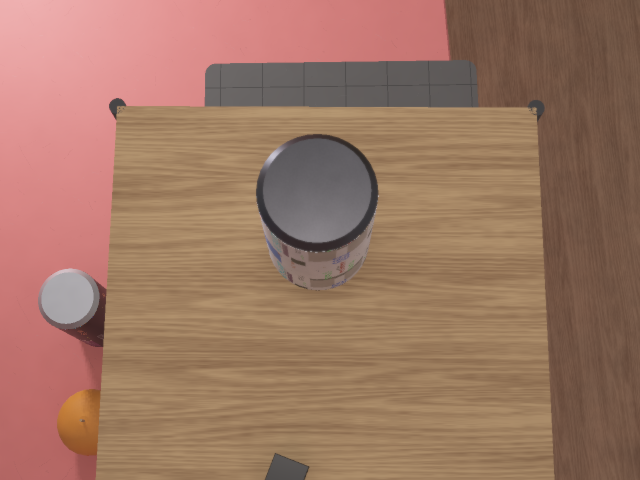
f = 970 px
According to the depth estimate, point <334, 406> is 61.1 cm from the camera.
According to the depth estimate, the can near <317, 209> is 51.4 cm from the camera.
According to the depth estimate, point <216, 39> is 103.1 cm from the camera.
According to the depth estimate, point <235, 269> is 63.1 cm from the camera.
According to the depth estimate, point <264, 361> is 61.7 cm from the camera.
